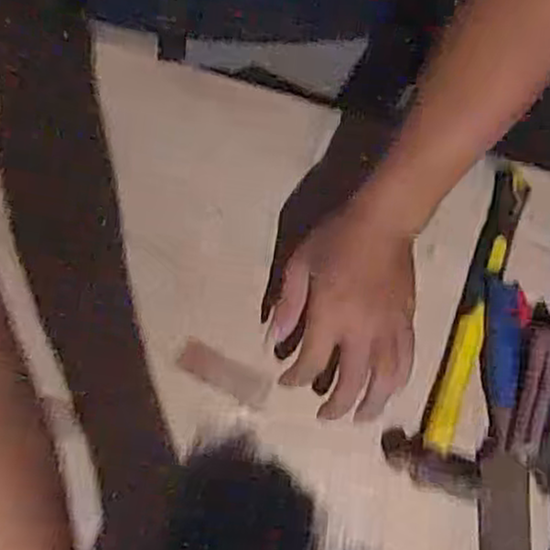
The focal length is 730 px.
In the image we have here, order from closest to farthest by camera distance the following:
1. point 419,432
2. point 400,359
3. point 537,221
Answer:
point 400,359
point 419,432
point 537,221

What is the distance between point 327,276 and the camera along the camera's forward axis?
535 millimetres

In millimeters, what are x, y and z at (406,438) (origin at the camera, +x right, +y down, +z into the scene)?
(105, 130, 581)

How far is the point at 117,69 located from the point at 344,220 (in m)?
0.258

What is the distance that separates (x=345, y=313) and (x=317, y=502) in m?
0.156

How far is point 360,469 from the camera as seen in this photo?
1.901 feet

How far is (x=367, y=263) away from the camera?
529mm

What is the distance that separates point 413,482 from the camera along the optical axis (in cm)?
56.6

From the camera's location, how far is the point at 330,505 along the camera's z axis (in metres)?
0.572

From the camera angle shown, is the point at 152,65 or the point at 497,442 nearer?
the point at 497,442

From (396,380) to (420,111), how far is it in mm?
195

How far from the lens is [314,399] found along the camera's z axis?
593 millimetres

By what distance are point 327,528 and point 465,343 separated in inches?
7.30

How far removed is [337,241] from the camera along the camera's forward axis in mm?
536

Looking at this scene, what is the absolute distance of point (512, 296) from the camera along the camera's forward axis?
2.040ft

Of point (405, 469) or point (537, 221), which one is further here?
point (537, 221)

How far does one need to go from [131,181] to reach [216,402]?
206 mm

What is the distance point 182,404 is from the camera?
1.920ft

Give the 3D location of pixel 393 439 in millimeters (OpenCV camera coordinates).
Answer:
(94, 130, 579)

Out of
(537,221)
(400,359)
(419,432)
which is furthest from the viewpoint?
(537,221)

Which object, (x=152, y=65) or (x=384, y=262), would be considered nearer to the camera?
(x=384, y=262)

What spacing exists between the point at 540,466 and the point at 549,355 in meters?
0.089

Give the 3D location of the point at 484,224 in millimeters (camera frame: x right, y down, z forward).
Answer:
(187, -45, 639)
